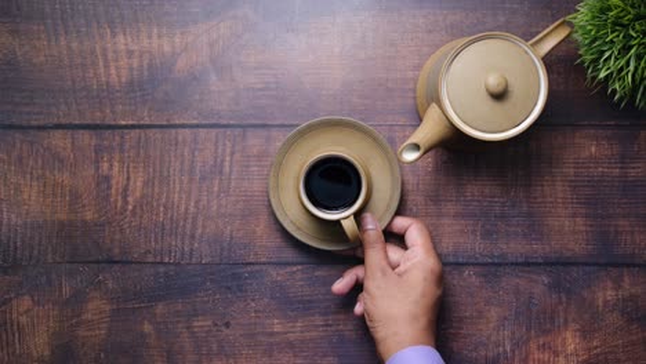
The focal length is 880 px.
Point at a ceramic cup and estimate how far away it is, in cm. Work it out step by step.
Pixel: (334, 189)
Endpoints: (319, 155), (358, 240)
Size in pixels = sqrt((358 - 319)^2 + (240 - 155)^2) = 94 px
True size ≈ 9.9 cm
Distance = focal length * true size / size in pixels = 880 * 9.9 / 94 = 92.7 cm
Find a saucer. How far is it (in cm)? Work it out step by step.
Pixel: (338, 144)
Endpoints: (276, 215), (387, 142)
Size in pixels = sqrt((387 - 276)^2 + (215 - 142)^2) = 133 px
True size ≈ 14.2 cm
Distance = focal length * true size / size in pixels = 880 * 14.2 / 133 = 94.0 cm
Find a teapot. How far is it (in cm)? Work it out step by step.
Pixel: (482, 90)
Endpoints: (398, 152), (570, 31)
Size in pixels = sqrt((570 - 398)^2 + (152 - 31)^2) = 210 px
True size ≈ 21.2 cm
Distance = focal length * true size / size in pixels = 880 * 21.2 / 210 = 88.8 cm
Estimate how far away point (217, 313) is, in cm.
98.8
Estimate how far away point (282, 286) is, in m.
0.985
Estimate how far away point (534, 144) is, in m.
0.980
